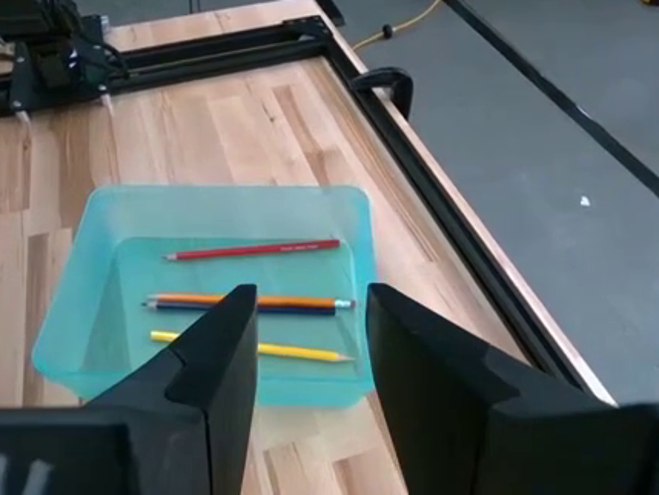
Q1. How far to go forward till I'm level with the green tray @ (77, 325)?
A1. approx. 0.264 meters

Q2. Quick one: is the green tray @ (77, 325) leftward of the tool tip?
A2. yes

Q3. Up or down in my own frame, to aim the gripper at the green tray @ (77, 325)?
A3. down

